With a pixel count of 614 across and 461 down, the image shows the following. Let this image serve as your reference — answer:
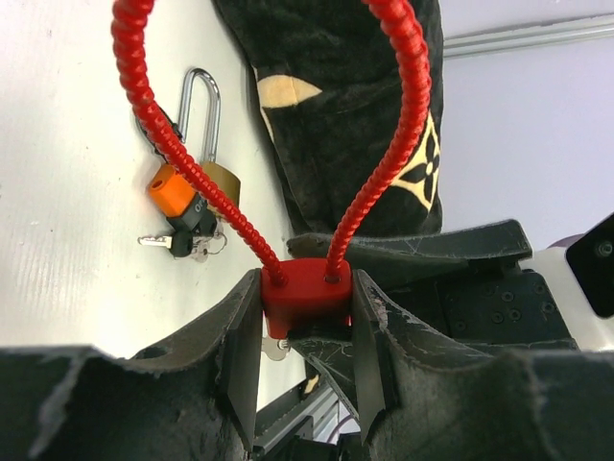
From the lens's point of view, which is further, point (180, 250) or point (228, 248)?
point (228, 248)

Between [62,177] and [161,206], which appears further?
[161,206]

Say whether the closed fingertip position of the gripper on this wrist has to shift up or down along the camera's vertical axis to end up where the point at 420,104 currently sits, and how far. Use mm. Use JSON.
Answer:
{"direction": "up", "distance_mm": 45}

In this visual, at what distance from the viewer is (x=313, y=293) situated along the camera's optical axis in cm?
13.0

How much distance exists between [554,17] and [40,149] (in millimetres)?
932

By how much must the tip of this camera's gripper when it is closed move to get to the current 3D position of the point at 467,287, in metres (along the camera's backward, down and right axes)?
(-0.043, 0.011, 0.082)

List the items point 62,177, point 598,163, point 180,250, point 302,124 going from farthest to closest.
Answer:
point 598,163
point 302,124
point 180,250
point 62,177

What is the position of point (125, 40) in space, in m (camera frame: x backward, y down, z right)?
(-0.067, -0.034, -0.034)

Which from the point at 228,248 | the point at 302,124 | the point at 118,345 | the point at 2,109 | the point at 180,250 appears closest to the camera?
the point at 2,109

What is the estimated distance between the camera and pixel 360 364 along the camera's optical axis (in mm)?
113

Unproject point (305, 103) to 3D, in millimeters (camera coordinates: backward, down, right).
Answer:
(-410, -139, -8)

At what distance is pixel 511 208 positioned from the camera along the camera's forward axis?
746 millimetres

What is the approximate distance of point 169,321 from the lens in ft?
0.962

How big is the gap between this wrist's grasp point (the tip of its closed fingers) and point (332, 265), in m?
0.025

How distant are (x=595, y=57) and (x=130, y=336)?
0.941 m

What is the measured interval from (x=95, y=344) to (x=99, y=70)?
17.0cm

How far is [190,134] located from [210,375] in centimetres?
29.3

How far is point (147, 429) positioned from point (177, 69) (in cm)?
31.6

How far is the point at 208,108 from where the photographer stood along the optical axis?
0.352 meters

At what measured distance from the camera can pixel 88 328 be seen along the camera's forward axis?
0.731 ft

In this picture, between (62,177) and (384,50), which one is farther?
(384,50)

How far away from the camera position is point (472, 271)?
0.185 meters

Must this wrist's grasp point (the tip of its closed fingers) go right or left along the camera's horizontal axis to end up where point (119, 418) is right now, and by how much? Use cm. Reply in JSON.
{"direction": "left", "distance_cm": 2.0}

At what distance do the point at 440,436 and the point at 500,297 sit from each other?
150mm

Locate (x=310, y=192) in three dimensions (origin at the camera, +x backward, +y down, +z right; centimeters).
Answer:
(-47.1, -4.7, -0.3)

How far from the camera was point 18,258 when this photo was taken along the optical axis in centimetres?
18.5

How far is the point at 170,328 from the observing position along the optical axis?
294 millimetres
